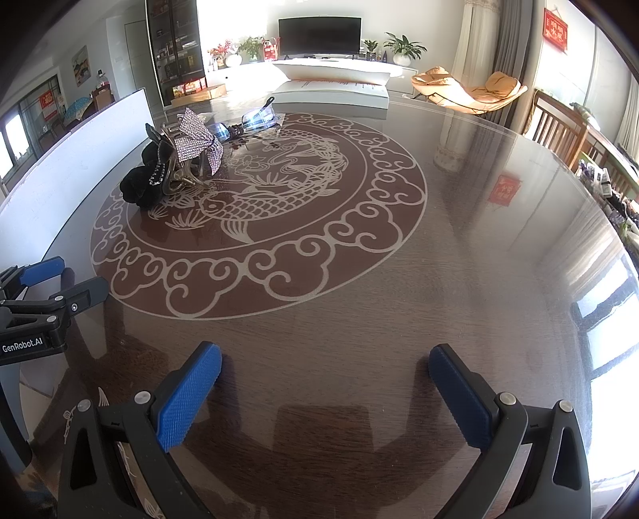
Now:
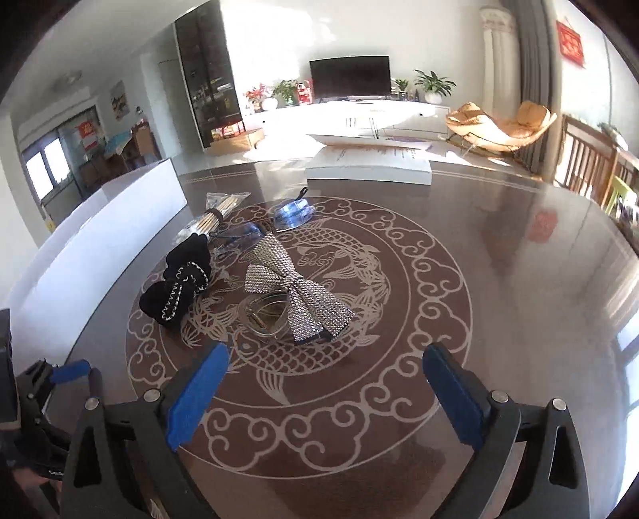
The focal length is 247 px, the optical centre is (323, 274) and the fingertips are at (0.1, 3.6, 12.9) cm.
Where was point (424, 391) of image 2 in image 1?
[387, 229]
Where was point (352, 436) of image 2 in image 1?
[318, 264]
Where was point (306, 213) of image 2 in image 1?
[270, 118]
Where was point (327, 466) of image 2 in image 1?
[294, 296]
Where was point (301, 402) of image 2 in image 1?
[265, 239]
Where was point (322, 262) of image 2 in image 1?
[285, 148]
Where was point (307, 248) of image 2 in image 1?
[271, 141]
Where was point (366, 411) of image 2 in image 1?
[331, 242]
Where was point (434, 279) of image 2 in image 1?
[389, 159]
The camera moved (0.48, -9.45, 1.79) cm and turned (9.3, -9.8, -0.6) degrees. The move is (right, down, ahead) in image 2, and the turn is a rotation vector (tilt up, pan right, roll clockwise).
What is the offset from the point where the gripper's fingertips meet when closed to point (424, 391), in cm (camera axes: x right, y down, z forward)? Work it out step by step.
Same point in image 1: (387, 229)
Lens distortion: too large to triangulate
Depth ≈ 16.3 cm
Right of the camera ≈ 7.7 cm
Down from the camera ≈ 9.0 cm
From the fingertips = (right, down, depth) - fingertips = (7.7, 9.0, 16.3) - (0.1, 3.6, 12.9) = (7.6, 5.4, 3.4) cm
Would closing now pinch that exact spot? no
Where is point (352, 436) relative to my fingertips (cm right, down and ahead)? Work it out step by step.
Same point in image 1: (318, 264)
Lens distortion: too large to triangulate
Depth ≈ 14.7 cm
Right of the camera ≈ 2.0 cm
Down from the camera ≈ 11.5 cm
From the fingertips = (right, down, depth) - fingertips = (2.0, 11.5, 14.7) - (0.1, 3.6, 12.9) = (1.9, 7.9, 1.8) cm
Would closing now pinch that exact spot? no
